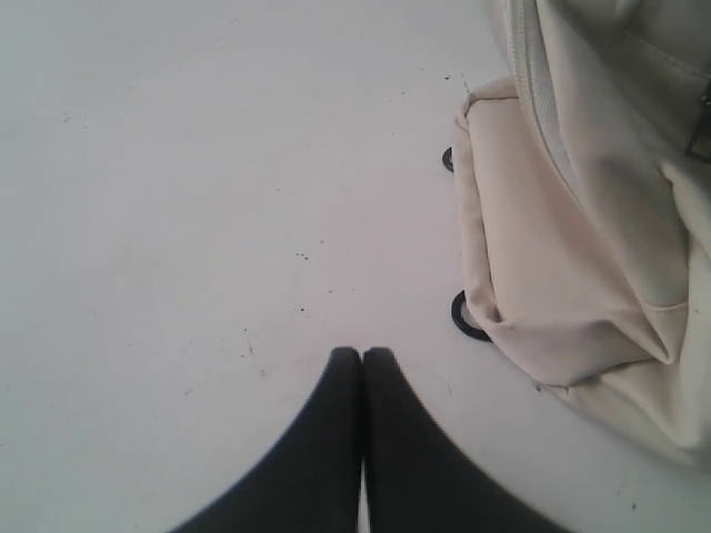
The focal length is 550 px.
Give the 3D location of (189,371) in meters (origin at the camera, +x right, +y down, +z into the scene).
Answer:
(-0.081, 0.064, 0.272)

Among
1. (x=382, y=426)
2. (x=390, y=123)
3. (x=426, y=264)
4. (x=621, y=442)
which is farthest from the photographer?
(x=390, y=123)

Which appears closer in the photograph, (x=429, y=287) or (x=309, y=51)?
(x=429, y=287)

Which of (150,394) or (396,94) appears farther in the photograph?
(396,94)

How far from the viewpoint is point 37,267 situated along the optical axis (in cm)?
32.9

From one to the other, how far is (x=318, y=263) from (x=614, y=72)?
186mm

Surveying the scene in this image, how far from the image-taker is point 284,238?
0.342 meters

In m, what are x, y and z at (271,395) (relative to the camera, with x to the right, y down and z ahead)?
(-0.039, 0.073, 0.262)

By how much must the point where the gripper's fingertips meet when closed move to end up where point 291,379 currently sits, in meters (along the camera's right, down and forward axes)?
(-0.032, 0.035, 0.148)

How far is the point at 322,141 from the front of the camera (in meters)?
0.419

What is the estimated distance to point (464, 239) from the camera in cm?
33.0

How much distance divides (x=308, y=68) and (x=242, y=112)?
0.090m

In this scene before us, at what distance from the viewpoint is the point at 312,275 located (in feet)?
1.041

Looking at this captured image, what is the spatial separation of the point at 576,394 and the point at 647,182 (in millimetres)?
105

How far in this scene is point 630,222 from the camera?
0.195 metres

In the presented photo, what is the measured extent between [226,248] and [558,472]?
21.6 centimetres

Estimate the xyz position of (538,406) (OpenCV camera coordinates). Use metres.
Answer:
(0.085, 0.076, 0.253)

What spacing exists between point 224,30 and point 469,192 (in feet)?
1.172

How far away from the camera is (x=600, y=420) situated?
24.3 cm

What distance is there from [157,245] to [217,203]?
0.165 ft

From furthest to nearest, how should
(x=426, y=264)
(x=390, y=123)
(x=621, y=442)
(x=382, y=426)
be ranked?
(x=390, y=123)
(x=426, y=264)
(x=621, y=442)
(x=382, y=426)

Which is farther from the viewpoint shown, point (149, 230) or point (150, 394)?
point (149, 230)

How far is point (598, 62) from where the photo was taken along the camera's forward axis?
0.192 m

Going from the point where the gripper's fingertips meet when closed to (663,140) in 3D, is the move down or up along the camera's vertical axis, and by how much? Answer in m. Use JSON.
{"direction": "up", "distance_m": 0.067}

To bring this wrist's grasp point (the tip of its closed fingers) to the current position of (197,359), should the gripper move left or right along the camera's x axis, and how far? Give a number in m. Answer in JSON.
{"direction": "left", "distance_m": 0.081}

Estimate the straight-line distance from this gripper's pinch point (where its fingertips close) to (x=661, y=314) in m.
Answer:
0.138

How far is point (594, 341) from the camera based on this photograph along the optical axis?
9.00 inches
